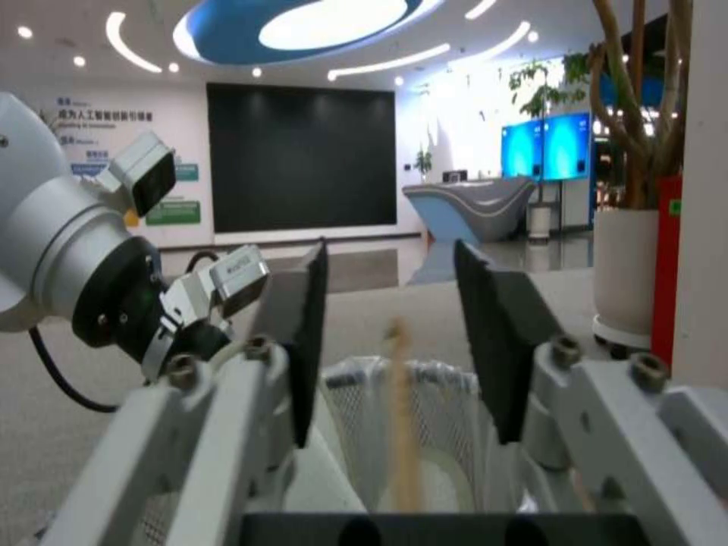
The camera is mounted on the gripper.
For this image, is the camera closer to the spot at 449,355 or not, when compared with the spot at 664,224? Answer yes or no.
No.

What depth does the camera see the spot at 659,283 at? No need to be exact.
About 1.3 metres.

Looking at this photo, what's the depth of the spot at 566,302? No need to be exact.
About 2.4 metres.

